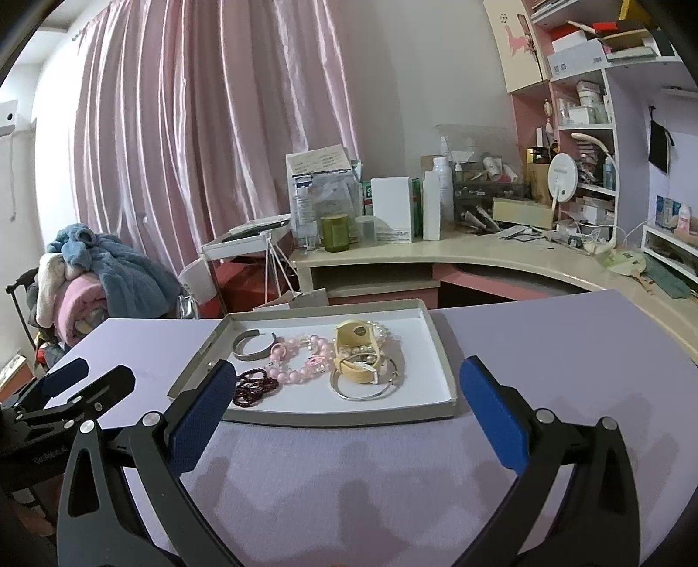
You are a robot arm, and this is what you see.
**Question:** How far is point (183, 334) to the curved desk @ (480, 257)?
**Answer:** 25.8 inches

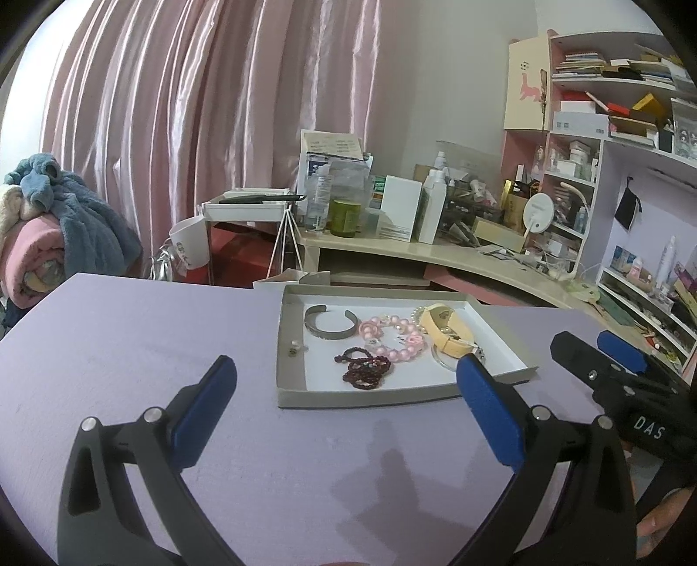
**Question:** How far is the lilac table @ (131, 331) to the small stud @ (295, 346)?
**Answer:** 8.4 inches

